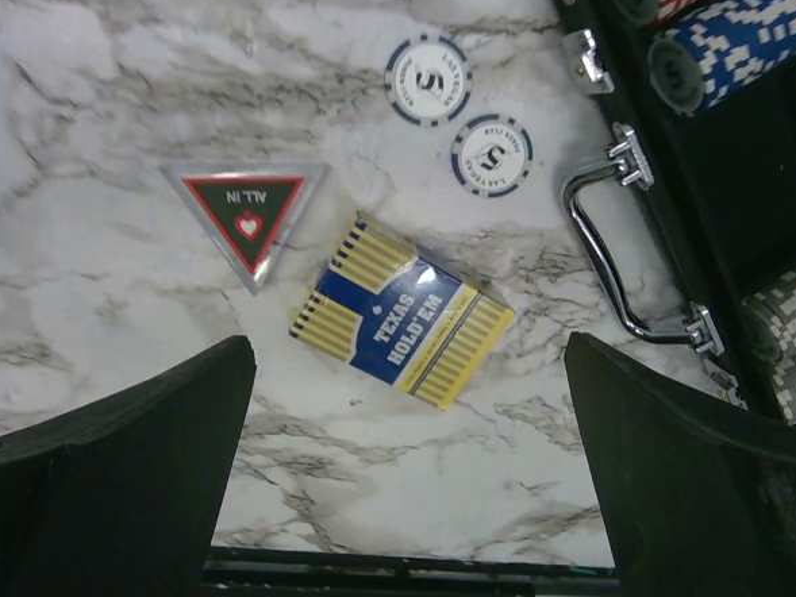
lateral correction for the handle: right
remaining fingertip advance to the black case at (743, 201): 12.6 cm
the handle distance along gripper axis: 11.0 cm
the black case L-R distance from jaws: 17.2 cm to the right
